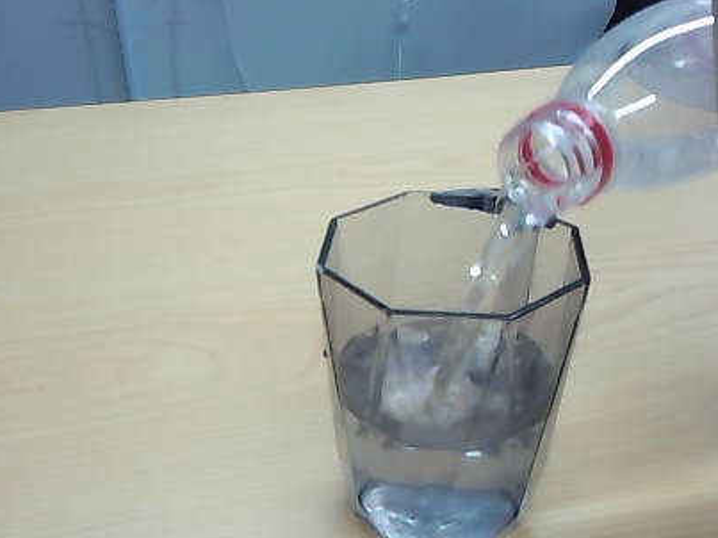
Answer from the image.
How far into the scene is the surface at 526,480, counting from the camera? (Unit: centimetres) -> 25.1 centimetres.
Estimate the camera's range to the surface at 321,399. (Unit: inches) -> 13.3 inches.
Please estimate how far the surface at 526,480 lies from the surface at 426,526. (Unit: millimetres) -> 35 millimetres.
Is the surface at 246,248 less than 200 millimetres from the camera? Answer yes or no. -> No.
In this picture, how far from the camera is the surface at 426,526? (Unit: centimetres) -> 25.6 centimetres.
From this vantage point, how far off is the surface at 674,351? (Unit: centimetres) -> 36.6 centimetres.
